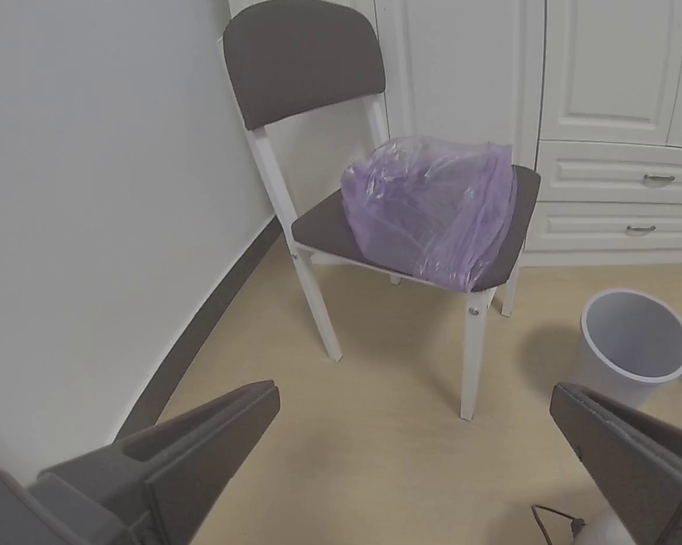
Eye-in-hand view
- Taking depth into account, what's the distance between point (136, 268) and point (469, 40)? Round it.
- 0.99 m
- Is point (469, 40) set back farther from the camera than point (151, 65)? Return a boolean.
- false
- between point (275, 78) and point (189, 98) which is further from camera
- point (189, 98)
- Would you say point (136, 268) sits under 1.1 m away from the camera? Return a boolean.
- true
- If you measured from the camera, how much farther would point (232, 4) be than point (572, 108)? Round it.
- 0.09 m
